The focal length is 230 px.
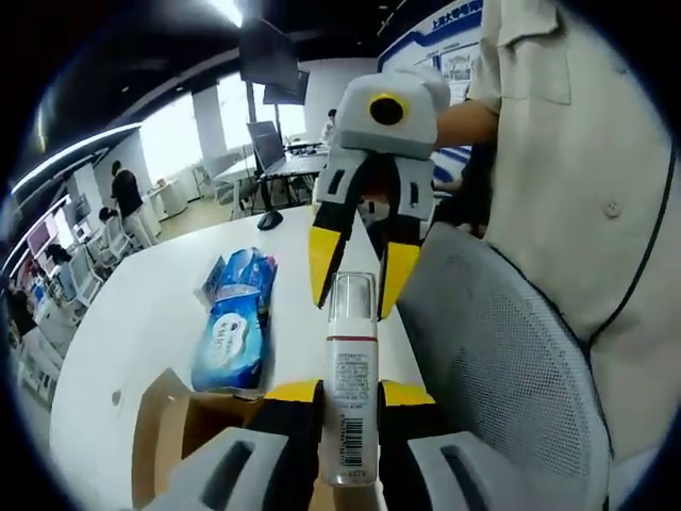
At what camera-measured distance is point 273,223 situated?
0.650m

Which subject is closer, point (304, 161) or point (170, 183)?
point (304, 161)

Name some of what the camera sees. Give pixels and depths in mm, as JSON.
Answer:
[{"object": "pump bottle", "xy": [352, 399], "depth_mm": 91}]

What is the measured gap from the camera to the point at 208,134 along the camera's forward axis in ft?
9.835

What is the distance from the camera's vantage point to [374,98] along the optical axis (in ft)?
0.364

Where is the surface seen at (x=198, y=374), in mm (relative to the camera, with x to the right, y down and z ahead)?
(-222, 140, 247)

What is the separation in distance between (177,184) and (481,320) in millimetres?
5002

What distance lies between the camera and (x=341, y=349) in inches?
4.08

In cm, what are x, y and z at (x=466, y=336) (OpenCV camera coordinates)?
(14.7, 7.6, 25.5)

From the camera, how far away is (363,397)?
0.092m

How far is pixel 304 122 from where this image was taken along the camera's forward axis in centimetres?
338.6

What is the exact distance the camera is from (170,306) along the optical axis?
413 mm

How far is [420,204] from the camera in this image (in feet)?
0.471

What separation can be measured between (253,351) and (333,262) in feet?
0.742

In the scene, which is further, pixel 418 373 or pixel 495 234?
pixel 418 373

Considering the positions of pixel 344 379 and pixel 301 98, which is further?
pixel 301 98

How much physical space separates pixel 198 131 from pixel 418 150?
16.128 ft

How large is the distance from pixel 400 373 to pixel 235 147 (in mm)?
4613
